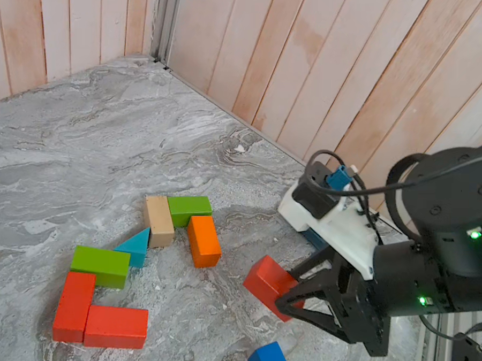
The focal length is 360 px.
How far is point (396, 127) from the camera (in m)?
0.672
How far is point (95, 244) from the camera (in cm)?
44.9
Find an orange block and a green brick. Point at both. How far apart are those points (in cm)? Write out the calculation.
Orange block: pixel (205, 248), depth ≈ 46.5 cm
Green brick: pixel (187, 206), depth ≈ 50.1 cm
Gap in the image plane ≈ 5.6 cm
Depth gap = 50.1 − 46.5 = 3.6 cm
Distance = √(gap in the image plane² + depth gap²) = √(5.6² + 3.6²) = 6.7 cm
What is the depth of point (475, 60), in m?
0.570
